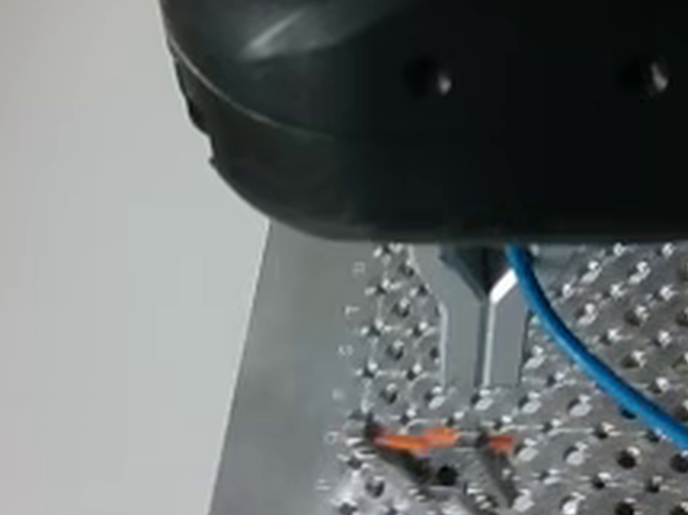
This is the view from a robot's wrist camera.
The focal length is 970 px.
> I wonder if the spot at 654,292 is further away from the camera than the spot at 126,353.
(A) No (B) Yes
A
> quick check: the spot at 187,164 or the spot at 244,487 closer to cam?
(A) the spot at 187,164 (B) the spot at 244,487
B
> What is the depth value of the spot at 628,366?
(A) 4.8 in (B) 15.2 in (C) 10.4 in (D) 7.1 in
B
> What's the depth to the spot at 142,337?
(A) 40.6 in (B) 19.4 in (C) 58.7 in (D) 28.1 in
B
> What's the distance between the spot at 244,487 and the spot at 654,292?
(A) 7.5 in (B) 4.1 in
A
